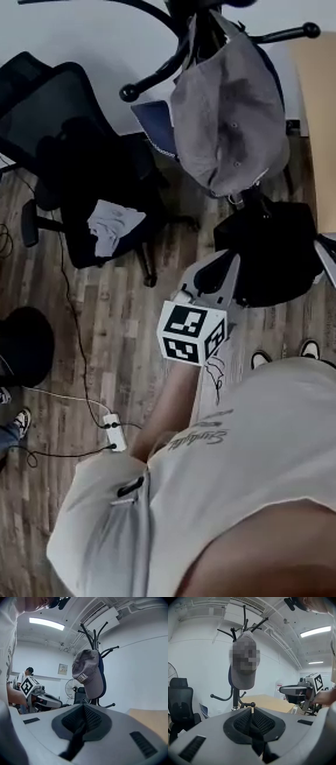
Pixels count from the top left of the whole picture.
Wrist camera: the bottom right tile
camera-to-rack at 234,695 distance: 0.3 meters
far object the spot at pixel 270,697 vs the spot at pixel 267,679: the spot at pixel 267,679
camera proximity the spot at pixel 269,712 vs the spot at pixel 293,649: the spot at pixel 269,712
camera proximity the spot at pixel 260,635 vs the spot at pixel 216,642: the spot at pixel 216,642
camera range to the spot at pixel 226,662: 1.1 meters
